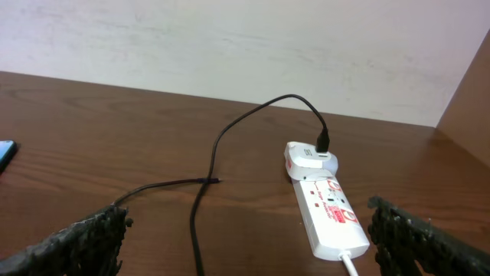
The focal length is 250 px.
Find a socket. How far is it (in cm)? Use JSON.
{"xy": [325, 207], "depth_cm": 29.9}
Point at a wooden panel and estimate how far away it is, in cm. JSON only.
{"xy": [471, 115], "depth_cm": 53.6}
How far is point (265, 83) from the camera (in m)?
0.577
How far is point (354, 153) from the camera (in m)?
0.466
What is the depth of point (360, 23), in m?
0.510
